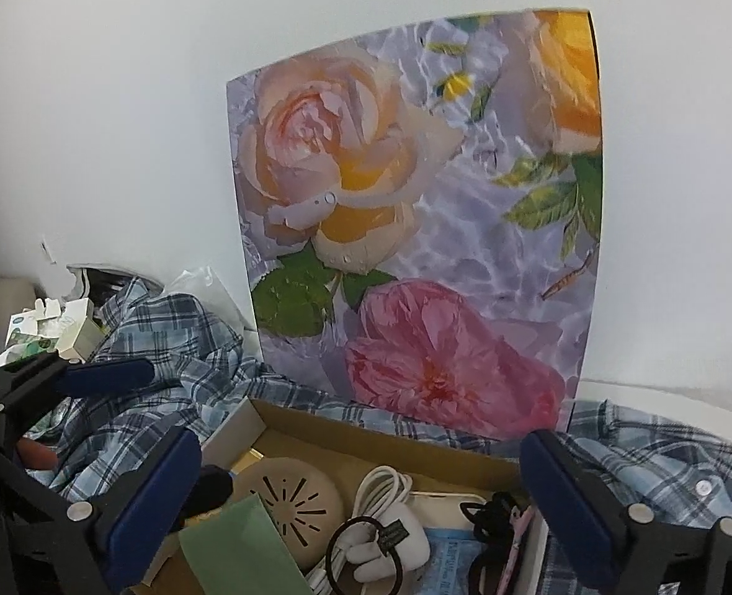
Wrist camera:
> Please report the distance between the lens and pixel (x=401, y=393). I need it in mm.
Along the camera's viewing axis, pixel (x=401, y=393) is 298 mm out.
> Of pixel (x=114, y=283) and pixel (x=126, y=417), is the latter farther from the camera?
nope
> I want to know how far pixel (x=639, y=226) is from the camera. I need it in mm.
The estimated depth of pixel (x=639, y=226) from the camera is 216 mm.
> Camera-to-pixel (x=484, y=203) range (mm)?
Pixel (x=484, y=203) sits 217 mm from the camera.
